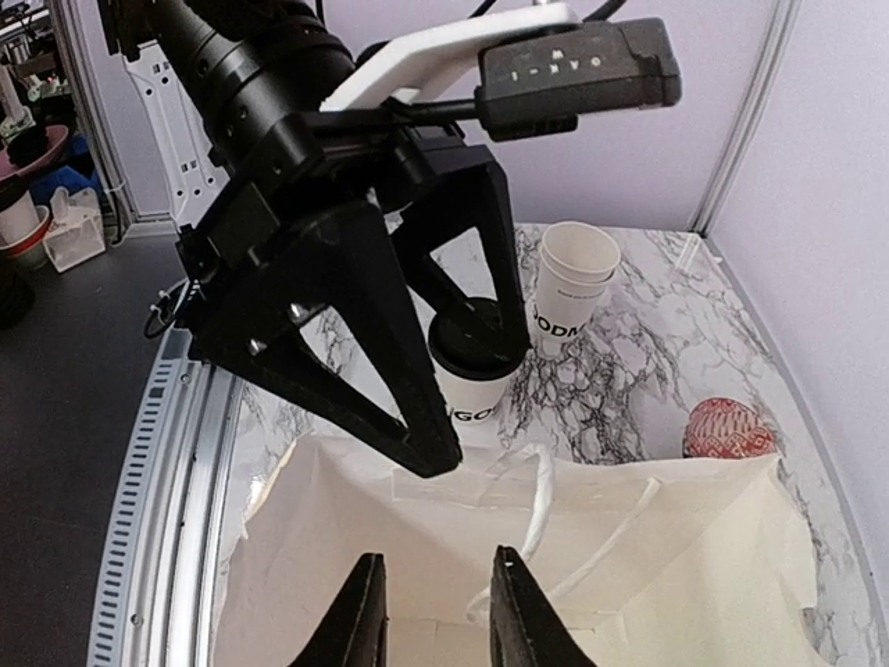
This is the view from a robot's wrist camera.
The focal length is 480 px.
The cup at (575, 253) is approximately 2.8 inches in width.
The image puts the red-patterned bowl at a depth of 18.3 inches.
